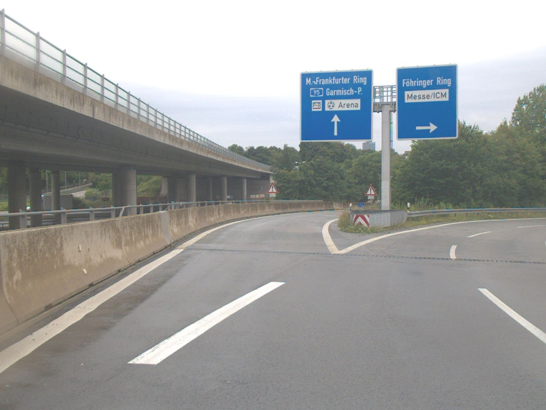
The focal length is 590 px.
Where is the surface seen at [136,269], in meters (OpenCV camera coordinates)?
(-2.96, 1.32, 12.83)

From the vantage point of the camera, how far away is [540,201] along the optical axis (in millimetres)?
57265

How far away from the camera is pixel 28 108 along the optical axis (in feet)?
63.6

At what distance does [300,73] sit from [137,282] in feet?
96.7

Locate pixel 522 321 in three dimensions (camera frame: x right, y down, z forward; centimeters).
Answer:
(328, 146, 781)

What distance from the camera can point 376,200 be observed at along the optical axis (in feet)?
185

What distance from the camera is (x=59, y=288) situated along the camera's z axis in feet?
27.3

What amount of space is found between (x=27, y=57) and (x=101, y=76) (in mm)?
7421

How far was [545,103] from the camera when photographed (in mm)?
75566

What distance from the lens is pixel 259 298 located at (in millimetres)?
9522

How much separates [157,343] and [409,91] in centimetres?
3321

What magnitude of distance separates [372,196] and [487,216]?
1313 cm

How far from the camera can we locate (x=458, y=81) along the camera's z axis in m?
36.3

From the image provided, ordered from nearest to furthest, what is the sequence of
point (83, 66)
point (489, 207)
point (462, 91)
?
point (83, 66) → point (462, 91) → point (489, 207)

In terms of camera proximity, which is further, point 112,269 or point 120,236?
point 120,236

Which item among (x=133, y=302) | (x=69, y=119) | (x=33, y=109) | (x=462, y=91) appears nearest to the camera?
(x=133, y=302)

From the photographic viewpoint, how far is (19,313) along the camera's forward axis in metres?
6.80

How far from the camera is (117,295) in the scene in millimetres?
9597

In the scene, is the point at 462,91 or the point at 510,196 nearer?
the point at 462,91

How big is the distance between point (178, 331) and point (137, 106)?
959 inches

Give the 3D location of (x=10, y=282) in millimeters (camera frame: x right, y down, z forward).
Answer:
(-3050, 859, 6907)

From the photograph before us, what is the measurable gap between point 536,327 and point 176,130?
3666cm

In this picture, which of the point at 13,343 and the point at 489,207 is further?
the point at 489,207
